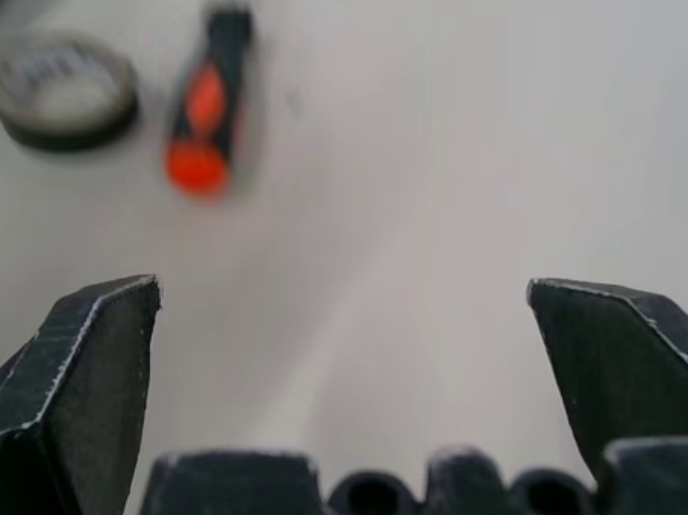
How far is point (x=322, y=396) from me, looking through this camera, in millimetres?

171 mm.

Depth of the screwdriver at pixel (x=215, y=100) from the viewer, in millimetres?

225 mm.

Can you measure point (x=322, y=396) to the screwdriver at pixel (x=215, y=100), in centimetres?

12.0 cm.

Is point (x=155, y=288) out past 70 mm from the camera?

Yes.

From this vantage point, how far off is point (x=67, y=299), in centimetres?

7.4 cm.

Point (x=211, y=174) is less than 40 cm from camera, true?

Yes.

